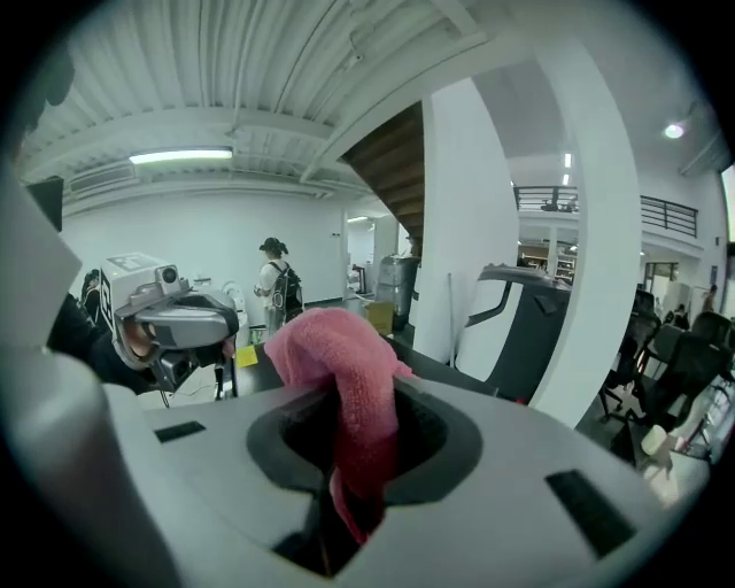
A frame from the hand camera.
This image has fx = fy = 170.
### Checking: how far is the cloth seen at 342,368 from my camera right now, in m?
0.079 meters

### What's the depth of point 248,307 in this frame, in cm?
297.1 centimeters

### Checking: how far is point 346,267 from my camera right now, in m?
4.054 meters

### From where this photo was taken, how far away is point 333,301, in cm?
409.4 centimeters

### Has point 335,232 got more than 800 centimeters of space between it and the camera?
no

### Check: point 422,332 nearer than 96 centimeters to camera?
no

